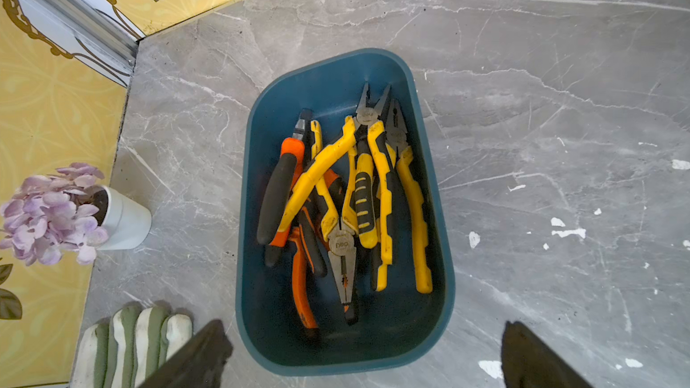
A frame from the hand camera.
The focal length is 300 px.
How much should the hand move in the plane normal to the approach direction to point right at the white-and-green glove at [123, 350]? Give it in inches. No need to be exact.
Left 10 in, then down 8 in.
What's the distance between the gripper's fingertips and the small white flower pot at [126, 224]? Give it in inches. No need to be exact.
14 in.
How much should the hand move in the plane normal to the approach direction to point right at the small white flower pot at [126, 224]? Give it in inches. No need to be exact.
Left 10 in, then down 5 in.
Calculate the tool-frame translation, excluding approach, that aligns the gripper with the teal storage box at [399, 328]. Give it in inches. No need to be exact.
Right 1 in, then down 5 in.
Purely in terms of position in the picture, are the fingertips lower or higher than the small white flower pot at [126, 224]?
Lower.
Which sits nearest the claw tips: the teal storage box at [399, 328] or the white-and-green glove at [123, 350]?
The teal storage box.
